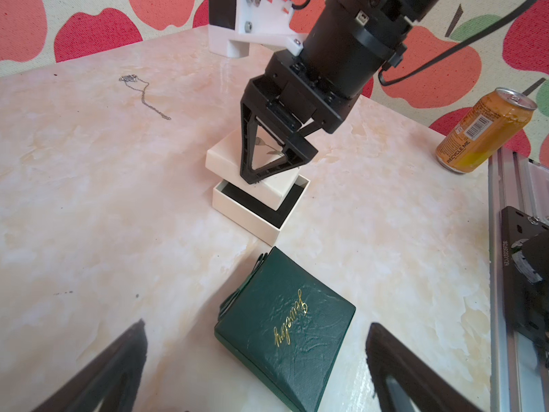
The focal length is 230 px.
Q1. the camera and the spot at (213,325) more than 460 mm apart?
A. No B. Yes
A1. A

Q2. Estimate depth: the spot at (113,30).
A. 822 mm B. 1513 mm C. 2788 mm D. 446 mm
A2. D

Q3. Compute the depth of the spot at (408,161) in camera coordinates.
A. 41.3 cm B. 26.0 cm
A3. A

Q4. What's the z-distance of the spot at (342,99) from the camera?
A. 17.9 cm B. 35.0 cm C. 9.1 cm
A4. A

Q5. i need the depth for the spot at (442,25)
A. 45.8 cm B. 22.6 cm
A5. A

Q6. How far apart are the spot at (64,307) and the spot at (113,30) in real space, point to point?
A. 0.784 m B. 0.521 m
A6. B

